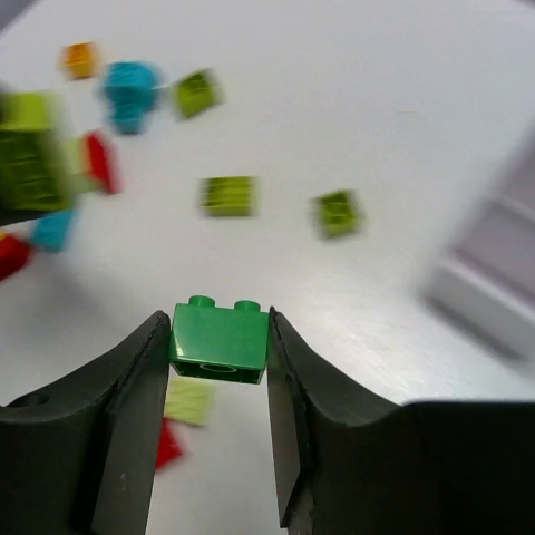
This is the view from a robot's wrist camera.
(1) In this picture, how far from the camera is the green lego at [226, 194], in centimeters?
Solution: 39.7 centimeters from the camera.
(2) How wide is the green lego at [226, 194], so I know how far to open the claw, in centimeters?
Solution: Looks like 4.6 centimeters.
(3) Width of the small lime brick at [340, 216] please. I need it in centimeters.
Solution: Probably around 3.2 centimeters.
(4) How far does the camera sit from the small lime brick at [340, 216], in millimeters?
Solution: Somewhere near 370 millimeters.
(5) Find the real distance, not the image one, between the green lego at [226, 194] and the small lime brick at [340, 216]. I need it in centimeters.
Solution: It's about 10.3 centimeters.
